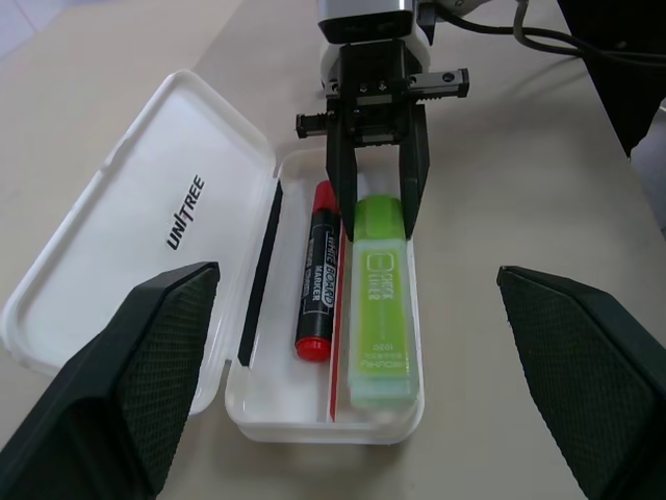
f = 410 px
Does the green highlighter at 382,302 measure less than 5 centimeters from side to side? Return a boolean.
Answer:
true
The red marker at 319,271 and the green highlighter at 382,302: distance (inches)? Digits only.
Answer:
1.9
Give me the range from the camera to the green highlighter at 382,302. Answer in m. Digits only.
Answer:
0.191
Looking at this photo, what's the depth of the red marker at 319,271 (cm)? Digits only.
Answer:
22.8
